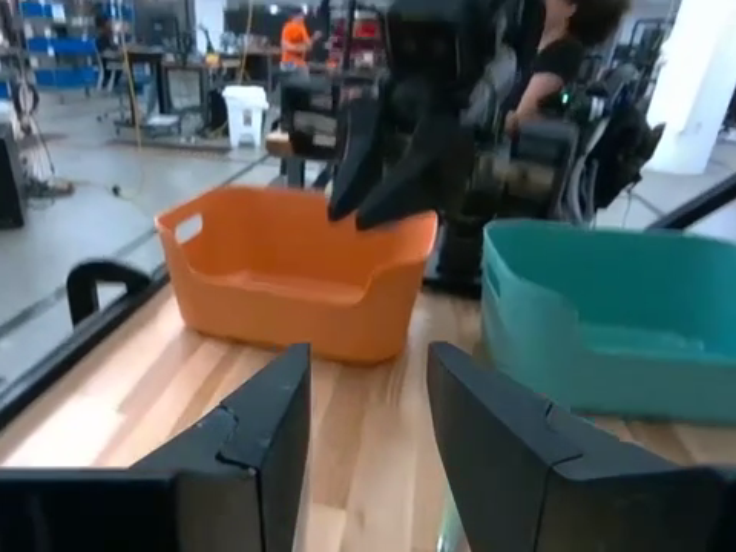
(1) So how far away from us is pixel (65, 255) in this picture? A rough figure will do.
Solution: 273 cm, roughly.
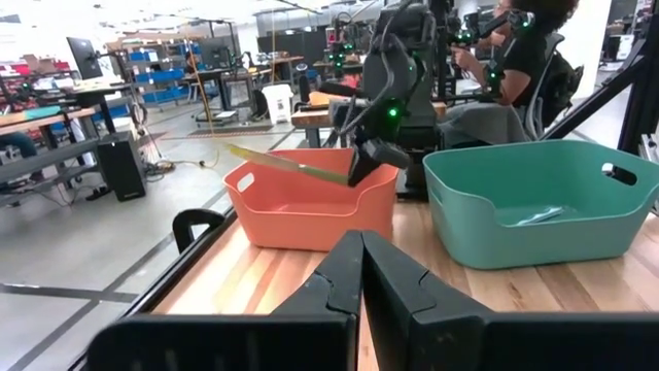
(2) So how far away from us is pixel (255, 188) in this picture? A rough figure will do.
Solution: 63 cm, roughly.
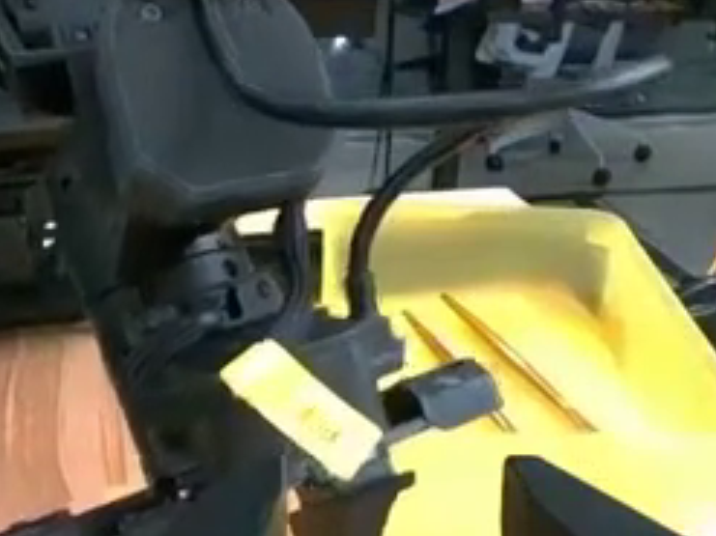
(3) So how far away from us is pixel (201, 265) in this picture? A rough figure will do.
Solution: 27 cm, roughly.
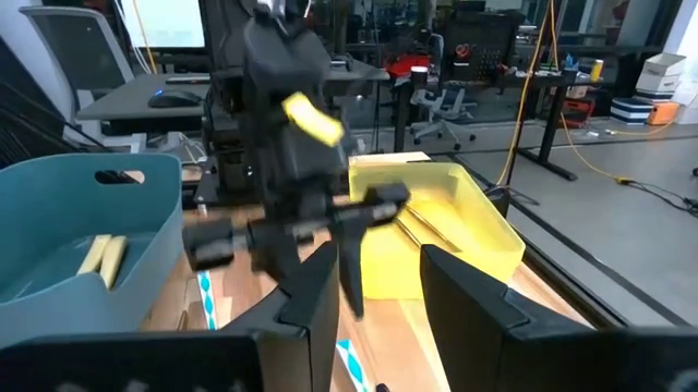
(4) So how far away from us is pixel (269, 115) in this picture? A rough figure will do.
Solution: 25 cm, roughly.
